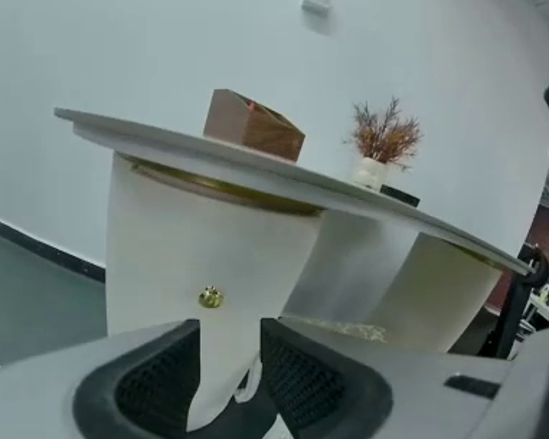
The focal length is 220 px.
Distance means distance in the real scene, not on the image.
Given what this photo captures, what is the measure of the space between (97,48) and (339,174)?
1065mm

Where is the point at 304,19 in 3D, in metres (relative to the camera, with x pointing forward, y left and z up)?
(0.614, -0.141, 0.704)

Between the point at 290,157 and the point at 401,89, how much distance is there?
61.5 centimetres

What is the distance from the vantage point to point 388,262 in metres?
0.982

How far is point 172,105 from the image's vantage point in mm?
650

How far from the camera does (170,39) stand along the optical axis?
0.566 metres

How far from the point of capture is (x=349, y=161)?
2.659 ft

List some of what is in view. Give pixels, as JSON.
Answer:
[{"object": "brass knob", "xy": [209, 300]}]

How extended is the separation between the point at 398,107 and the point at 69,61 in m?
1.326

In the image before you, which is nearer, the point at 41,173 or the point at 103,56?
the point at 103,56

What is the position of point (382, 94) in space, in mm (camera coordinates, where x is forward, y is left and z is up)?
(742, -426, 466)

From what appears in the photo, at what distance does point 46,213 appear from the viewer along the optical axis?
26.85 inches

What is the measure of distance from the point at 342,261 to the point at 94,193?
3.591 feet

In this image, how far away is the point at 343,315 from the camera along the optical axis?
1.054 m

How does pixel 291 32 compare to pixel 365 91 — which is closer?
pixel 291 32

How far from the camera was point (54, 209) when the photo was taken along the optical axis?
683 mm

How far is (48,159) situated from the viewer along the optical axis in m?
0.609
